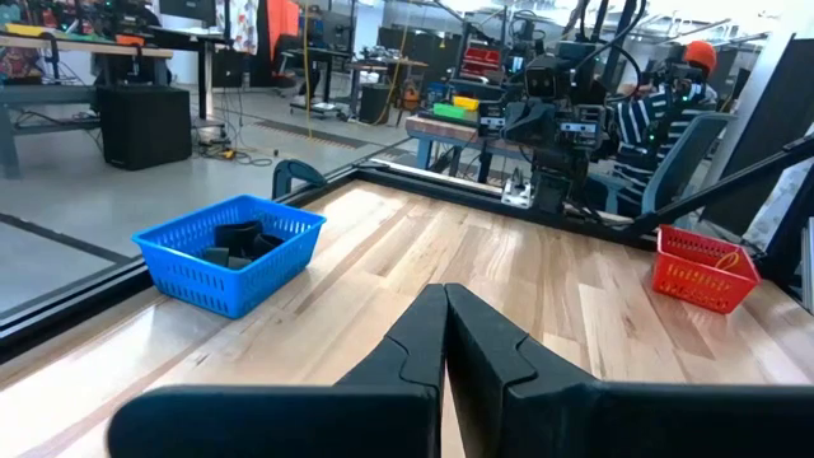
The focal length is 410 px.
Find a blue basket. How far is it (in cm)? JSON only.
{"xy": [224, 290], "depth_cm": 33.7}
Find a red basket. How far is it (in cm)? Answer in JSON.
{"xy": [688, 279], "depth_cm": 52.0}
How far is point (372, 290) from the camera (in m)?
0.440
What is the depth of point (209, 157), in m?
3.756
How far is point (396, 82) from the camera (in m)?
5.486
